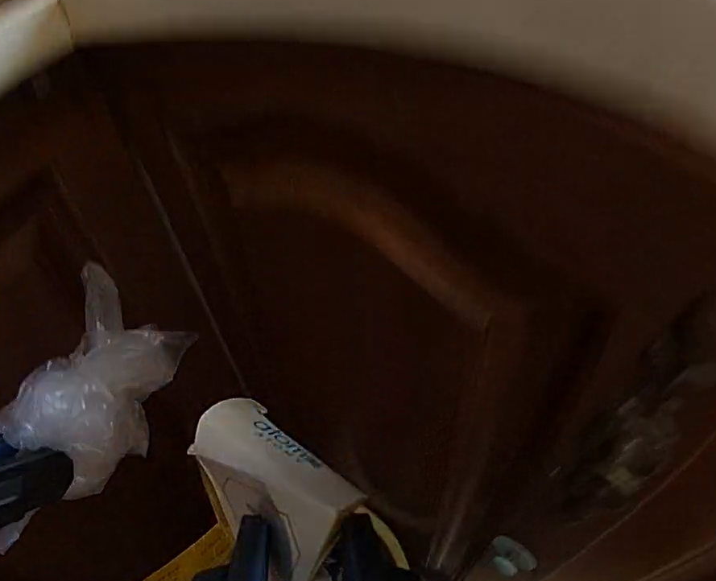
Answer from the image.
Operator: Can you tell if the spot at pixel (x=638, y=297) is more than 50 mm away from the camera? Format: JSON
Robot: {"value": true}
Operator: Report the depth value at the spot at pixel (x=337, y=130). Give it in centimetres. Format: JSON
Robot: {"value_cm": 17.4}
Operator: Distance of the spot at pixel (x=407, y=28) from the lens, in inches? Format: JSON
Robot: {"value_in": 4.7}
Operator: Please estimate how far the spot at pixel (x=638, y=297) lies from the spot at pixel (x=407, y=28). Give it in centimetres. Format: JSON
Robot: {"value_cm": 9.6}
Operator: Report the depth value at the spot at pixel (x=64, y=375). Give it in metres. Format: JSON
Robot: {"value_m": 0.148}
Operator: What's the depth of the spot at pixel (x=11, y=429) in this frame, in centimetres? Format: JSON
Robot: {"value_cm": 13.7}
